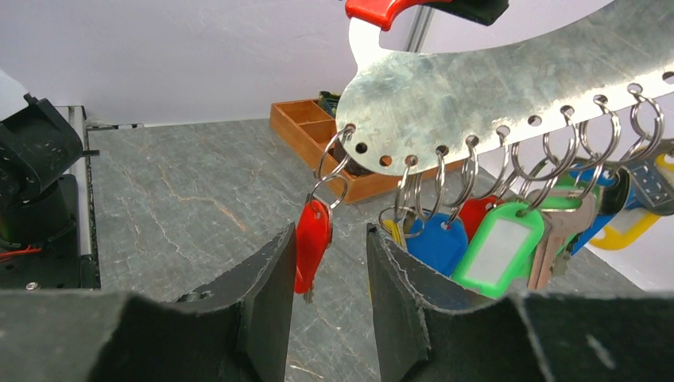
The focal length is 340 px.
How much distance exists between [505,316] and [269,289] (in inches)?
2.41

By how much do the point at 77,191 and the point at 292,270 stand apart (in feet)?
1.492

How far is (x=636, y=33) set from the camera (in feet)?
0.334

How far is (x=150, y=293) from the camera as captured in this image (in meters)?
0.361

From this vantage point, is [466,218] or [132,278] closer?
[466,218]

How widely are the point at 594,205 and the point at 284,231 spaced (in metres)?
0.109

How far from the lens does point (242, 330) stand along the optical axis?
6.0 centimetres

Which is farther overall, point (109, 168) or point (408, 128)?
point (109, 168)

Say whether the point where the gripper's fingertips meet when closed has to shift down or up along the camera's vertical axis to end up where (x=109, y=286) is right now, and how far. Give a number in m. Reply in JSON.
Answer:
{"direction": "down", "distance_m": 0.082}

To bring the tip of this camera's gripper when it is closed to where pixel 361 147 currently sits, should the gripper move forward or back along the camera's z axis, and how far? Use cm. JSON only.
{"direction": "back", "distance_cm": 3.4}

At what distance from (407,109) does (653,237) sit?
2.126 feet

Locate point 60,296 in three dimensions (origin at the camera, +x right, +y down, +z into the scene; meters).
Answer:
(-0.028, 0.011, 0.034)

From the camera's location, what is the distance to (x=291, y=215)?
50.0 cm

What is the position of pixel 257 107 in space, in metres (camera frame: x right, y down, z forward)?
(-0.173, -0.190, 0.767)

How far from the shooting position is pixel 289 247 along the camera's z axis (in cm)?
12.0

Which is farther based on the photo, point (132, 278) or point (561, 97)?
point (132, 278)

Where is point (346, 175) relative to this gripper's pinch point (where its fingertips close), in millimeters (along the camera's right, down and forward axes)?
(19, -42, 374)

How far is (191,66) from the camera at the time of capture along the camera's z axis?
2.124 feet

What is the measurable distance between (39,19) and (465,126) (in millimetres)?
665

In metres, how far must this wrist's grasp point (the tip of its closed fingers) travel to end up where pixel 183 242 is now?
0.332

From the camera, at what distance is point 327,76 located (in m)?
0.808

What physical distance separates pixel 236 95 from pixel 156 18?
197mm

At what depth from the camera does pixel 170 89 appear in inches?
25.74

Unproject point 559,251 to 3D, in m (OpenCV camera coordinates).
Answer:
(0.081, 0.021, 0.123)

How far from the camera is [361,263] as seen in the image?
456 mm

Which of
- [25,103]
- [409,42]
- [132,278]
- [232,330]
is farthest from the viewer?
[409,42]

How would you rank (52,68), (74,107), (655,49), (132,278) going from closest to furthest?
(655,49)
(132,278)
(52,68)
(74,107)
